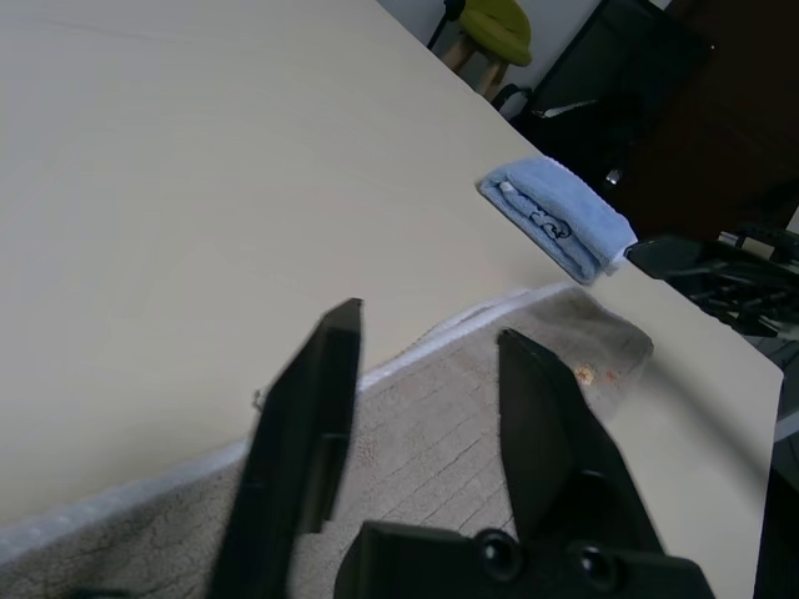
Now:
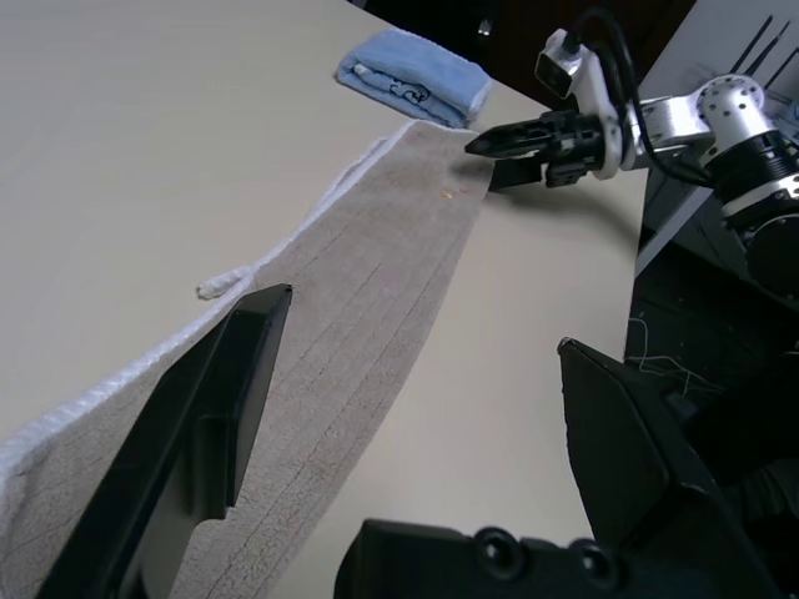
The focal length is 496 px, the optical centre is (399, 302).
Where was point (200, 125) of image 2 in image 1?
[333, 191]
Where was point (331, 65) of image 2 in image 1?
[476, 173]
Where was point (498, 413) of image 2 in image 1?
out of view
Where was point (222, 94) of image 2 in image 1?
[365, 168]
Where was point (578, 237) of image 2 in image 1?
[703, 446]
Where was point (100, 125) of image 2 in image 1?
[238, 161]
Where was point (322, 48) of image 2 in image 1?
[471, 155]
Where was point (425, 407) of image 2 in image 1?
out of view
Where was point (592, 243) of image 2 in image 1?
[718, 460]
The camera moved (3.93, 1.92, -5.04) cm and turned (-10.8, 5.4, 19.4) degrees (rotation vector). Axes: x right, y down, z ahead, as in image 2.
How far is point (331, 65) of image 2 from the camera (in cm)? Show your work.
In image 1: (476, 173)
Lens distortion: small
With the camera's turn undone = (476, 173) rotated by (10.8, -5.4, -19.4) degrees = (367, 58)
Parallax in x = 367 − 331 = 36 px
Pixels from centre = 367 − 399 = -32 px
Depth = (focal length × move right − pixels from centre × move ahead) / parallax = (496 × 3.93 − (-32) × (-5.04)) / 36 = (1949.28 − 161.28) / 36 = 1788 / 36 = 49.7 cm
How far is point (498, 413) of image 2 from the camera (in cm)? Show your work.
In image 1: out of view, so can't triangulate
Estimated depth ≈ 27.7 cm
